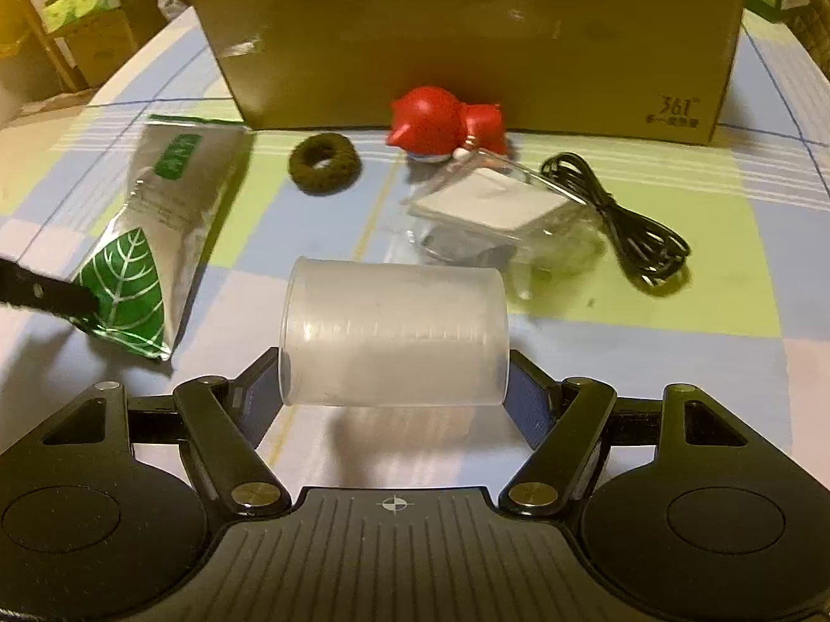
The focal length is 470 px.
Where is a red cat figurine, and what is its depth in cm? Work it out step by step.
Pixel: (431, 122)
Edge pixels: (393, 117), (504, 135)
Apparent size = √((504 − 393)² + (135 − 117)²) = 112 px
Actual size ≈ 6.4 cm
Depth = focal length × actual size / apparent size = 470 × 6.4 / 112 = 26.9 cm
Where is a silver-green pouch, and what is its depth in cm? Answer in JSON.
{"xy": [140, 268], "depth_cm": 22.3}
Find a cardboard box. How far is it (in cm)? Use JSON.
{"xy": [582, 9], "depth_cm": 21.5}
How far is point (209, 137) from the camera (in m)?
0.295
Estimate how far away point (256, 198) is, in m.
0.295
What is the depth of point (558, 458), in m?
0.066
